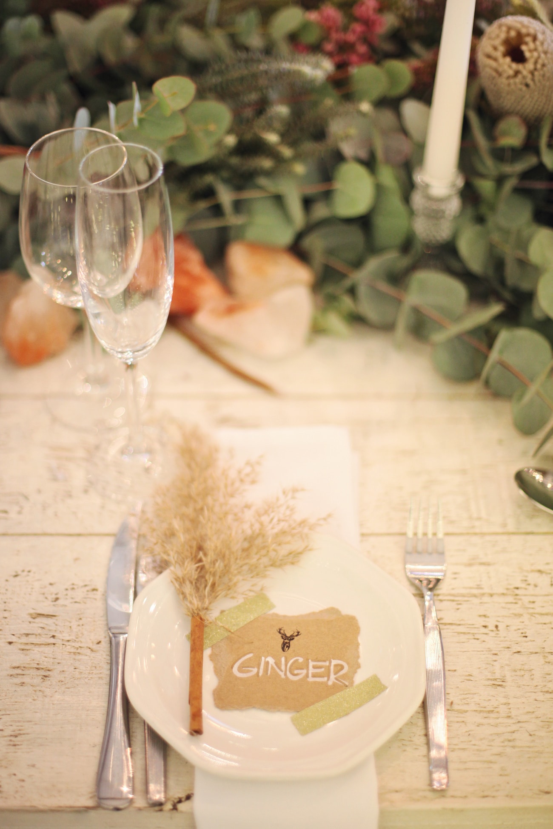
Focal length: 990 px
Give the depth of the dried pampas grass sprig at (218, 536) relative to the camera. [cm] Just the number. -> 65.2
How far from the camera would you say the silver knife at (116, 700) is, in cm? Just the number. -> 59.5
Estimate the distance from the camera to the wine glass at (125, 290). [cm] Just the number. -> 63.0
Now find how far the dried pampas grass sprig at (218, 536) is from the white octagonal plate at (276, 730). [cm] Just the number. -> 13.3
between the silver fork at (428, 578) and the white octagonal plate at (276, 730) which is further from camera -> silver fork
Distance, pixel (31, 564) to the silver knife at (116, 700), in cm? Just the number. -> 13.2
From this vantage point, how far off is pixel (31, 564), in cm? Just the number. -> 68.2
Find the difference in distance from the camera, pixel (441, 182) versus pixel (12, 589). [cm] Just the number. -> 13.9
